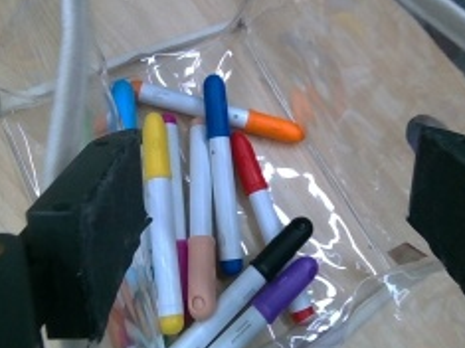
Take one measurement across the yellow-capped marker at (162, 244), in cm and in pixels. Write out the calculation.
Real size ≈ 13.7 cm
Opposite edges: (151, 113), (171, 336)
Size in pixels = √((171 − 151)² + (336 − 113)²) = 224 px
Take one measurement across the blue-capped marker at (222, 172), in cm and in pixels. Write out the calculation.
Real size ≈ 13.3 cm
Opposite edges: (213, 75), (232, 274)
Size in pixels = √((232 − 213)² + (274 − 75)²) = 200 px
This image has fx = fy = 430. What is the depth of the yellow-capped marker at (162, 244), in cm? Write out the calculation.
Depth = focal length × real size ÷ size in pixels = 430 × 13.7 ÷ 224 = 26.3 cm
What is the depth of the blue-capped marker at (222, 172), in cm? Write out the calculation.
Depth = focal length × real size ÷ size in pixels = 430 × 13.3 ÷ 200 = 28.6 cm
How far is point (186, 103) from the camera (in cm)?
31.0
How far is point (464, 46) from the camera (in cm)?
13.6
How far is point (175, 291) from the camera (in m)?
0.247
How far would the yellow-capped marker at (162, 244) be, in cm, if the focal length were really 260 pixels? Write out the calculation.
Depth = focal length × real size ÷ size in pixels = 260 × 13.7 ÷ 224 = 15.9 cm
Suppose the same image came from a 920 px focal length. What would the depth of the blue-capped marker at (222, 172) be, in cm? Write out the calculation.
Depth = focal length × real size ÷ size in pixels = 920 × 13.3 ÷ 200 = 61.2 cm
